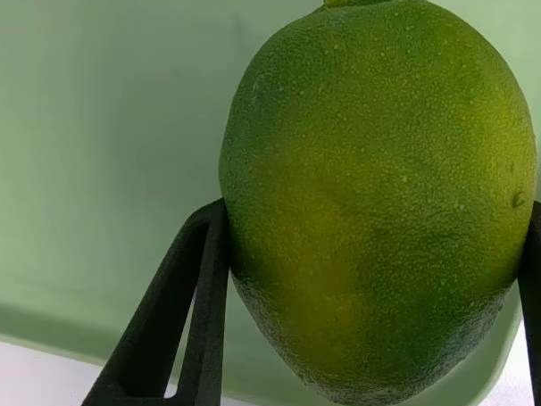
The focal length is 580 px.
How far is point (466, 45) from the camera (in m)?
0.11
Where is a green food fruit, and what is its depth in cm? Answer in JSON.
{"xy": [378, 168], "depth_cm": 9.8}
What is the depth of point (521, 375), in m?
0.20
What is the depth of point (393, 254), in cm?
10.1
